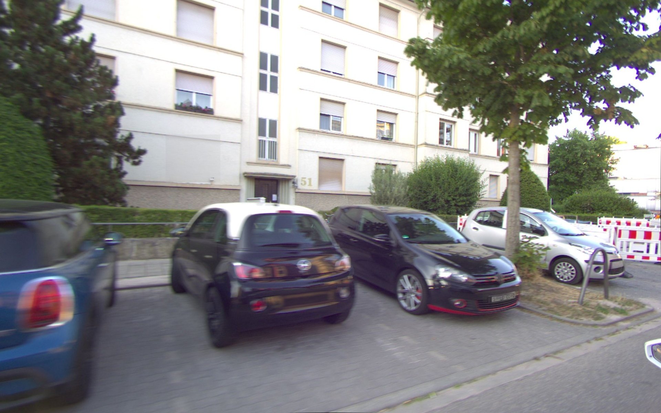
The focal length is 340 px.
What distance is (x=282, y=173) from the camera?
16.7 meters

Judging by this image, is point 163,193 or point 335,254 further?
point 163,193

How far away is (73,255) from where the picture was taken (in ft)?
9.17

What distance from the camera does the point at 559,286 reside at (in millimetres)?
6130

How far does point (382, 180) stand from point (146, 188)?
9.75 m

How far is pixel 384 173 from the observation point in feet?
44.6

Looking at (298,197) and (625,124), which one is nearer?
(625,124)

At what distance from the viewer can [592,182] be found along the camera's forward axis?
38395 mm

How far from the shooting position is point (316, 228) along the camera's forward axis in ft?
13.9

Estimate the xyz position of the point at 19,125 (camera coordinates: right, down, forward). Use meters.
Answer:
(-7.66, -1.98, 8.29)

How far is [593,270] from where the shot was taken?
6764 mm

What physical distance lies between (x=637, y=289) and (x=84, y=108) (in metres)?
15.6

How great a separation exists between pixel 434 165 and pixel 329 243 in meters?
12.7

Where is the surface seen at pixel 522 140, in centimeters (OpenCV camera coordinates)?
(400, -139, 716)

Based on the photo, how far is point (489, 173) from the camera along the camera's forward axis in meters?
25.5

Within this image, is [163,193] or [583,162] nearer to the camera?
[163,193]

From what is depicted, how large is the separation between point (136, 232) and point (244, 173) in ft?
27.2

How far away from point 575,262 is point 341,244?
5.91m

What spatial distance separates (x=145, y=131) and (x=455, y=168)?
43.6ft

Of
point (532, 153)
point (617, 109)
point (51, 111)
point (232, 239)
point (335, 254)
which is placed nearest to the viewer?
point (232, 239)

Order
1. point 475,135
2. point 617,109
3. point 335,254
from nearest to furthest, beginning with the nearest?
point 335,254 → point 617,109 → point 475,135

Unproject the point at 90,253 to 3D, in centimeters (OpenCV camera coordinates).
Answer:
(-227, 40, 318)

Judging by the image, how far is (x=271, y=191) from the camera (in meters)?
17.3
